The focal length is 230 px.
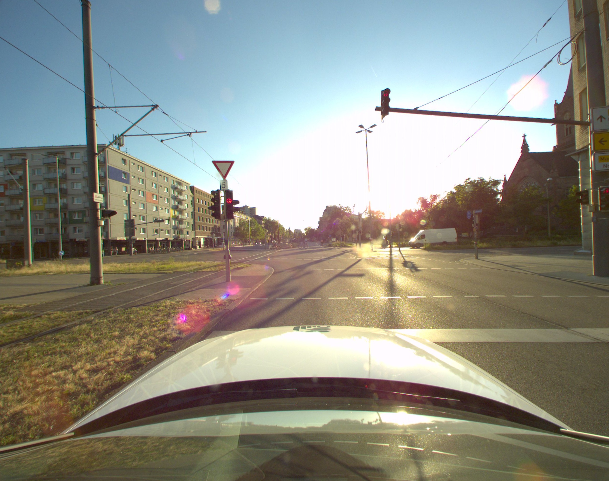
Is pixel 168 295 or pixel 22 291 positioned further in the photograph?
pixel 22 291

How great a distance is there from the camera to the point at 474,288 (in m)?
6.81

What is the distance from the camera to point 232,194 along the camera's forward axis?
860 centimetres

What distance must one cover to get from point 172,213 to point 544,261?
2846 inches

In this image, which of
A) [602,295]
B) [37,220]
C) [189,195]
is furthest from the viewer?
[189,195]

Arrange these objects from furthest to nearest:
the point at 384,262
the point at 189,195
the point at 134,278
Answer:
the point at 189,195, the point at 384,262, the point at 134,278

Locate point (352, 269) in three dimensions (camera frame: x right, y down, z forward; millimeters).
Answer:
(2197, 1514, 11545)

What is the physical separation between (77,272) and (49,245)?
47.8 m

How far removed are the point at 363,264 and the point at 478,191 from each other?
128 feet

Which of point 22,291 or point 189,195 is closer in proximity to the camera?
point 22,291

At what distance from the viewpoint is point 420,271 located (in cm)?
1042

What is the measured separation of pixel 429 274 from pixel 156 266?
49.3ft

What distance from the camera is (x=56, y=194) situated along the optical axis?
43.8 m

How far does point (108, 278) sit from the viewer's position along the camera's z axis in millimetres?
10510

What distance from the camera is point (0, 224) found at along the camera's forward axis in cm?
4350

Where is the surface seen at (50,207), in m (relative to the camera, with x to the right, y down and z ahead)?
(-48.22, -5.88, 42.49)

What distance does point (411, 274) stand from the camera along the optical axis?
9.64m

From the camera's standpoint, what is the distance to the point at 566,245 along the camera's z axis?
25570mm

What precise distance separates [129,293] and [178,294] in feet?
6.69

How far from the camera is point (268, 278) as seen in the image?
9.41 metres

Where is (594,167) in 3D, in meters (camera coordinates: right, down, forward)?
(10.17, -2.51, 8.10)

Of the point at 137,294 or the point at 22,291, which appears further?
the point at 22,291

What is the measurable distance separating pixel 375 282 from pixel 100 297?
8666mm
